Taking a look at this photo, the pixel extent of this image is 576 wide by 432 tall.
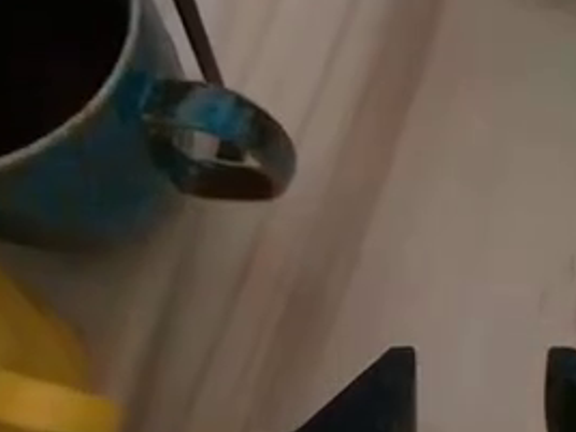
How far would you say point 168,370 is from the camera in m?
0.332

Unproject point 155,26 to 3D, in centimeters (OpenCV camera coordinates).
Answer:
(-3.7, -5.4, 21.7)

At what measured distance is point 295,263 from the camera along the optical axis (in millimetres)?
343

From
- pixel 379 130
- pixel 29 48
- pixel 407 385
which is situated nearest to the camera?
pixel 407 385

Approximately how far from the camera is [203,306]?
0.341 m

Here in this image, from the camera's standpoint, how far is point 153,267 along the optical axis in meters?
0.351

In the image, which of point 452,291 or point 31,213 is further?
point 452,291

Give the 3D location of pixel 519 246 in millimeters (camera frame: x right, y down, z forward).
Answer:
(114, 15, 331)

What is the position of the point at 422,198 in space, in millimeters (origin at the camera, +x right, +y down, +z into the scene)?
(68, -9, 346)

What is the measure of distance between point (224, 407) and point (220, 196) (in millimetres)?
106

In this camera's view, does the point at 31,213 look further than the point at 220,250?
No

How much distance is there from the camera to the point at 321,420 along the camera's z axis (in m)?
0.079

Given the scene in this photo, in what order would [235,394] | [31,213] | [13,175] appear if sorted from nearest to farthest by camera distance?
1. [13,175]
2. [31,213]
3. [235,394]

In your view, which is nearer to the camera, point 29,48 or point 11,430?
point 11,430

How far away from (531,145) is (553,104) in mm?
28

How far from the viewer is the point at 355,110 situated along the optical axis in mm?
369

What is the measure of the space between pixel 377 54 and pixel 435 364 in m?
0.169

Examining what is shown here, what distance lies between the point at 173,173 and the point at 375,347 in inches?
4.97

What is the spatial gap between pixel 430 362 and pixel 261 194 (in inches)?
4.72

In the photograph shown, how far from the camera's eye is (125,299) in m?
0.346

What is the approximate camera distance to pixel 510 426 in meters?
0.300

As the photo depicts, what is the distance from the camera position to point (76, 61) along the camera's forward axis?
0.957 ft

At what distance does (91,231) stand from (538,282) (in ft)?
0.659
